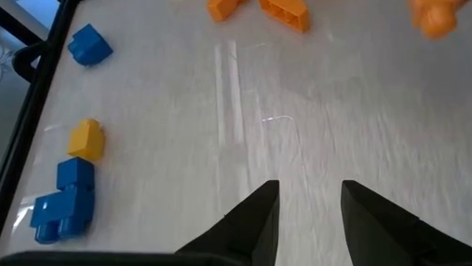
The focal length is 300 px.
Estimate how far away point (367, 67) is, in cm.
39.7
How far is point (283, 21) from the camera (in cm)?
46.5
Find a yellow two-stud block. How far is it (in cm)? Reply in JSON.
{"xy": [87, 138], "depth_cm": 41.6}
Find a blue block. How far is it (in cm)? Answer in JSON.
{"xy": [89, 49], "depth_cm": 51.3}
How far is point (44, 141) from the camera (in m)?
0.478
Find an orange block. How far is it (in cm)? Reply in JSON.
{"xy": [280, 0], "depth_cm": 44.9}
